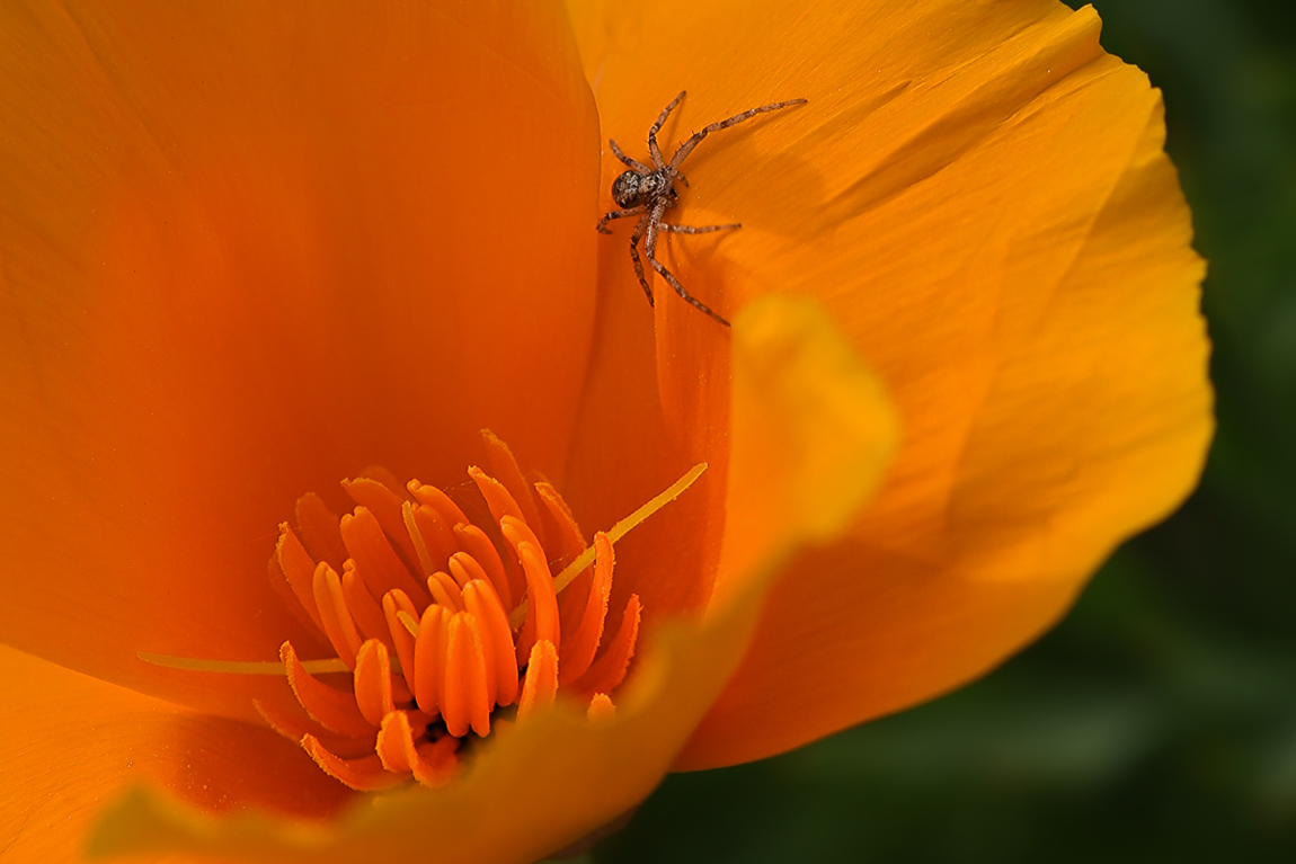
Q: Depth of the small brown spider from the viewer?
A) 6.5 cm
B) 3.7 cm
C) 20.3 cm
D) 11.5 cm
A: D)
